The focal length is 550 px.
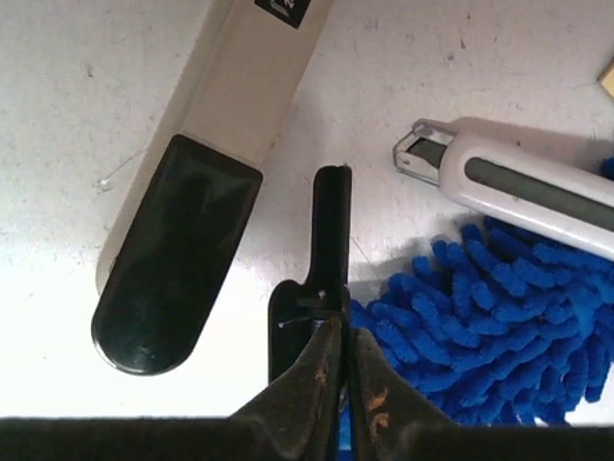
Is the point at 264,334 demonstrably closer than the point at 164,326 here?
No

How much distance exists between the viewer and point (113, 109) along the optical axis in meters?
0.187

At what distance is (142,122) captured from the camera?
189 millimetres

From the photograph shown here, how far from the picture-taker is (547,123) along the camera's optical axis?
0.215 meters

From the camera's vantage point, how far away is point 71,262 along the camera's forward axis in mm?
195

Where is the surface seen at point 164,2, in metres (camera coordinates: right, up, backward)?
(-0.044, 0.072, -0.182)

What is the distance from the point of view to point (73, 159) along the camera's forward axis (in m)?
0.188

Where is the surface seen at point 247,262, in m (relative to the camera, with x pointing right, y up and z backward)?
(-0.022, -0.012, -0.207)

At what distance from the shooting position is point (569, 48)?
0.209 m

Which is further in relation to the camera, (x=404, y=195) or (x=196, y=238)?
(x=404, y=195)

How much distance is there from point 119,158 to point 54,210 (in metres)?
0.028

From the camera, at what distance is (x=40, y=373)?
7.96 inches

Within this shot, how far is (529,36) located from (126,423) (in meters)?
0.213

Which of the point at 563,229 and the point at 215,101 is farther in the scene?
the point at 563,229

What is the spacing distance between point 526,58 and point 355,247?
0.097 metres

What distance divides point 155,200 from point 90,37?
0.072m

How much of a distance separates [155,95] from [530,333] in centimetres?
15.7

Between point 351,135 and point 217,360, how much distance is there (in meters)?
0.100

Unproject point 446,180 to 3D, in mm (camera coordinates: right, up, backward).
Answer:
(52, 19, -201)

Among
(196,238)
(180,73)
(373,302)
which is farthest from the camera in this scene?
(373,302)

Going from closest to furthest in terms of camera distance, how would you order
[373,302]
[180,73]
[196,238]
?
[196,238] < [180,73] < [373,302]

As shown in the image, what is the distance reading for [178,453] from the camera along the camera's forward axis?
4.0 cm

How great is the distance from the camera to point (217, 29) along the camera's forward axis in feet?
0.503
